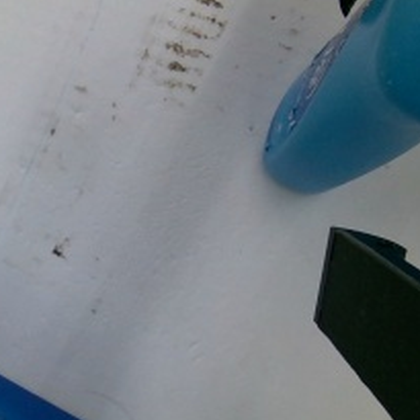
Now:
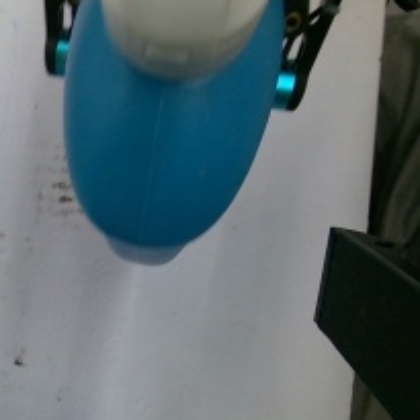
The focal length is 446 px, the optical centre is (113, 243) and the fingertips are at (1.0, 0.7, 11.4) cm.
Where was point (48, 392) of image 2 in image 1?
[82, 298]
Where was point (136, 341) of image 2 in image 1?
[212, 270]
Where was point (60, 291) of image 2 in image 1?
[135, 181]
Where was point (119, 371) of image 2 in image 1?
[179, 301]
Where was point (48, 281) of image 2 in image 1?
[123, 164]
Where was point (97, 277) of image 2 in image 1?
[188, 177]
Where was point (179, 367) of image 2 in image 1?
[256, 320]
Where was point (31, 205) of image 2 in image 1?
[131, 63]
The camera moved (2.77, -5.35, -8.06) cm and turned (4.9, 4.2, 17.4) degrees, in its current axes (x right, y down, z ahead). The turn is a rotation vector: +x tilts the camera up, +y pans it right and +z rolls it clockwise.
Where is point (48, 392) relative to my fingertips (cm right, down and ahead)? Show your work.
Same point in image 1: (82, 298)
Lens distortion: small
Corrected for the turn = (82, 298) rotated by (-4.9, -4.2, -17.4) degrees = (73, 349)
Parallax in y = 349 − 392 = -43 px
Pixels from centre = 349 − 243 = 106 px
Depth = (focal length × move down − pixels from centre × move ahead) ÷ parallax = (446 × (-5.35) − 106 × (-8.06)) ÷ (-43) = (-2386.1 − (-854.36)) ÷ (-43) = -1531.74 ÷ (-43) = 35.6 cm
Right of the camera = (x − centre x) × depth ÷ focal length = (48 − 113) × 35.6 ÷ 446 = -5.2 cm
Down from the camera = (y − centre y) × depth ÷ focal length = (392 − 243) × 35.6 ÷ 446 = 11.9 cm
From the fingertips = (right, down, depth) − fingertips = (-5.2, 11.9, 35.6) − (1.0, 0.7, 11.4) = (-6.2, 11.2, 24.2) cm
Between the fingers? no
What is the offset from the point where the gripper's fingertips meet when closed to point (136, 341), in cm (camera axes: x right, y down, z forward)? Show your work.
Same point in image 1: (212, 270)
Lens distortion: small
Corrected for the turn = (212, 270) rotated by (-4.9, -4.2, -17.4) degrees = (188, 282)
Parallax in y = 282 − 341 = -59 px
Pixels from centre = 282 − 243 = 39 px
Depth = (focal length × move down − pixels from centre × move ahead) ÷ parallax = (446 × (-5.35) − 39 × (-8.06)) ÷ (-59) = (-2386.1 − (-314.34)) ÷ (-59) = -2071.76 ÷ (-59) = 35.1 cm
Right of the camera = (x − centre x) × depth ÷ focal length = (136 − 113) × 35.1 ÷ 446 = 1.8 cm
Down from the camera = (y − centre y) × depth ÷ focal length = (341 − 243) × 35.1 ÷ 446 = 7.7 cm
From the fingertips = (right, down, depth) − fingertips = (1.8, 7.7, 35.1) − (1.0, 0.7, 11.4) = (0.8, 7.0, 23.7) cm
Between the fingers? no
